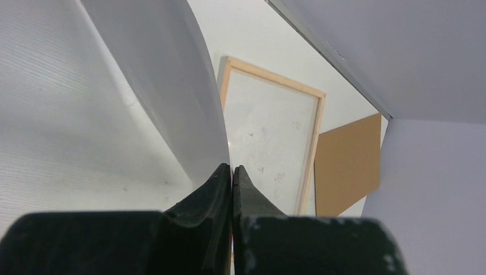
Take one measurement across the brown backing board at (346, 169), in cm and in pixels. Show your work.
Physical span ≈ 30.0 cm
Edges: (346, 208), (348, 124)
Span in pixels = sqrt((348 - 346)^2 + (208 - 124)^2) = 84 px
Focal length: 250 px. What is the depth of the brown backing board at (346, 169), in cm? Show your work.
Depth = focal length * physical span / span in pixels = 250 * 30.0 / 84 = 89.3 cm
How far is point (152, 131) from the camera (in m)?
0.434
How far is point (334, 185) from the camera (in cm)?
80.8
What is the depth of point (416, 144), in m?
0.946
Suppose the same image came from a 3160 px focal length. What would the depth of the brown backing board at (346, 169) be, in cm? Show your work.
Depth = focal length * physical span / span in pixels = 3160 * 30.0 / 84 = 1128.6 cm
